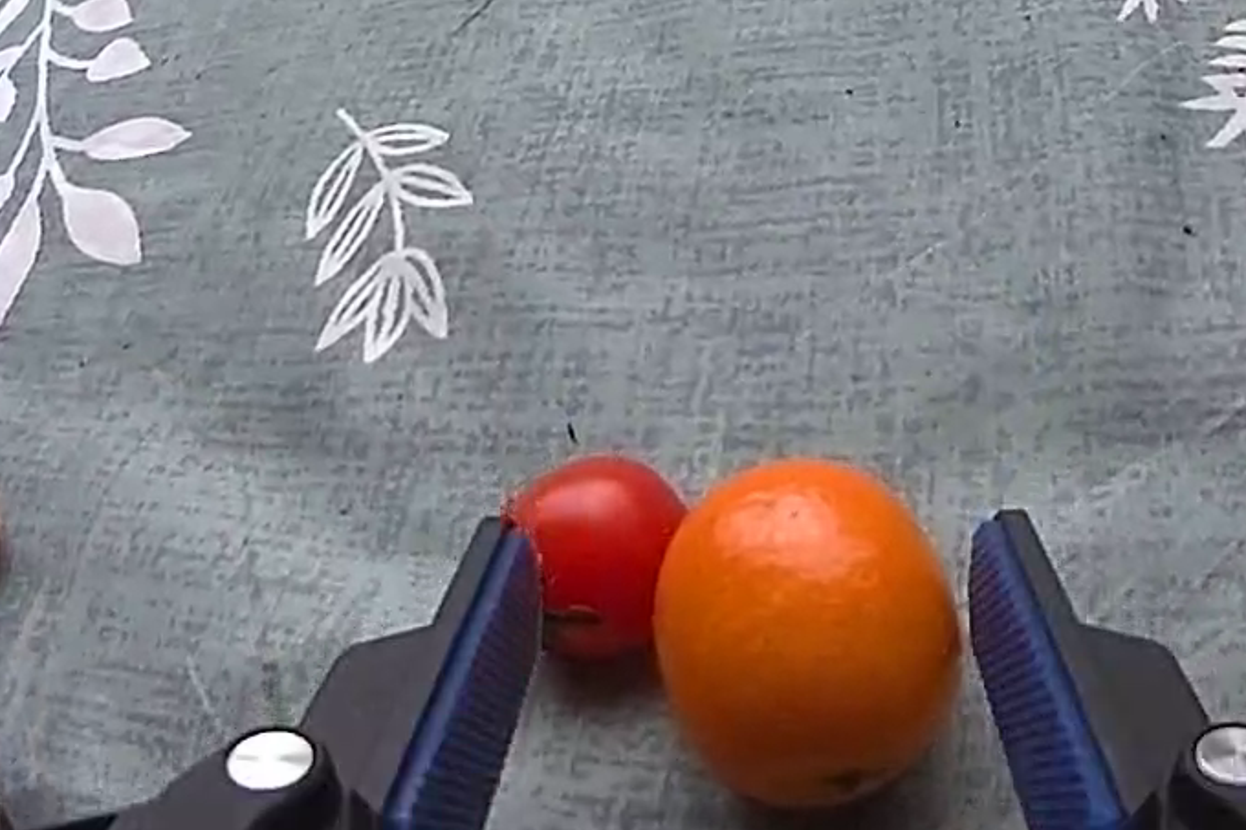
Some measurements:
Give me the range from the camera to the loose orange.
a: 212 mm
b: 112 mm
b
Find the true width of the loose orange.
a: 33 mm
b: 171 mm
c: 99 mm
d: 58 mm
a
